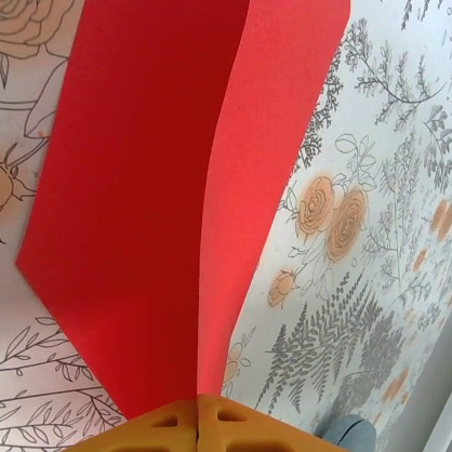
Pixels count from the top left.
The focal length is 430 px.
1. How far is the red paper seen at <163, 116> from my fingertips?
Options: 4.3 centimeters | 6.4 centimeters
6.4 centimeters
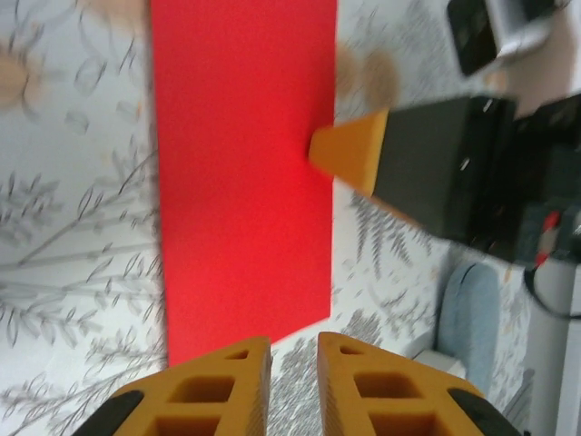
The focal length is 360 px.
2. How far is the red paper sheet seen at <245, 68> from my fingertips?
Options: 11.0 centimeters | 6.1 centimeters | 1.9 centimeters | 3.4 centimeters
11.0 centimeters
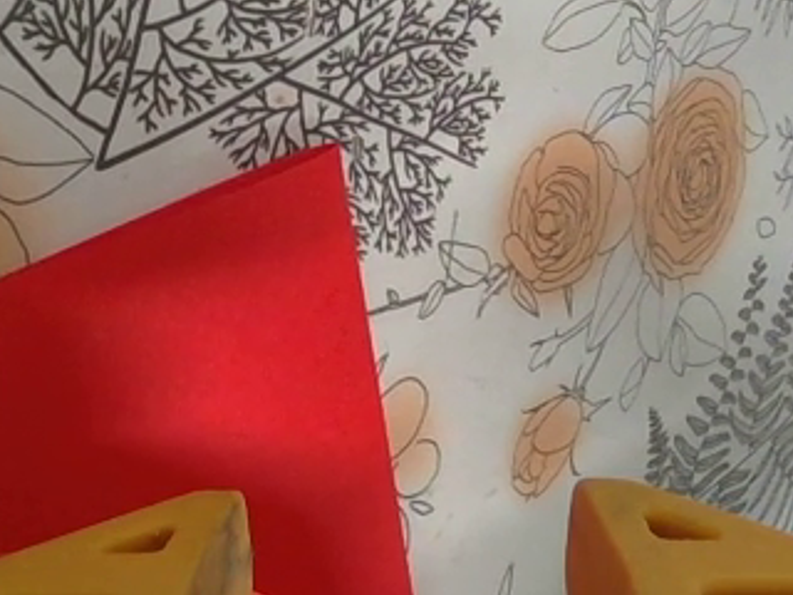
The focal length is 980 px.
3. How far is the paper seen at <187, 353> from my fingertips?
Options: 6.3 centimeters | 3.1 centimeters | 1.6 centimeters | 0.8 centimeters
3.1 centimeters
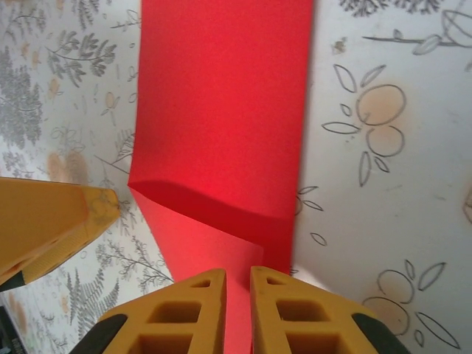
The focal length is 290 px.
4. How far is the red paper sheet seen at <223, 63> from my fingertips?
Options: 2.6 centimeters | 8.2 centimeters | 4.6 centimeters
8.2 centimeters
